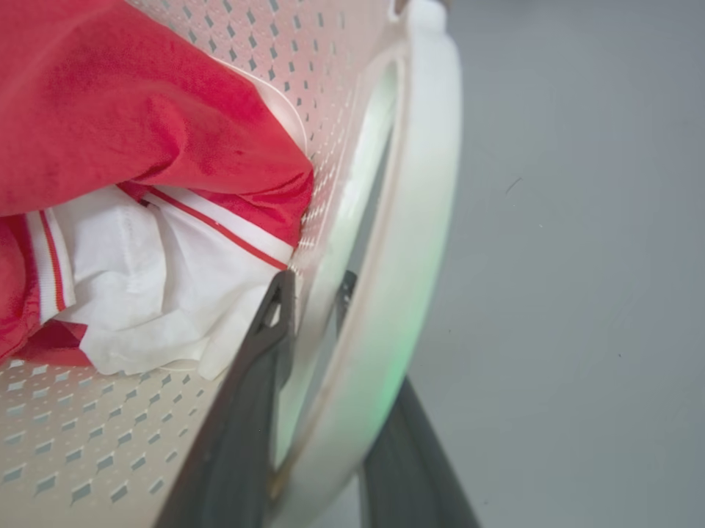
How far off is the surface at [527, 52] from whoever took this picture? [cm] Roughly 47.8 centimetres.
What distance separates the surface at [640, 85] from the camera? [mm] 505 millimetres, roughly.
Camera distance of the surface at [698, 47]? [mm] That's 522 millimetres.
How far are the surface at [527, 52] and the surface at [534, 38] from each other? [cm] Just about 2.3 centimetres.
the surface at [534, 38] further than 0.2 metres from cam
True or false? true
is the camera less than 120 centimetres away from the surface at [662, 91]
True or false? true
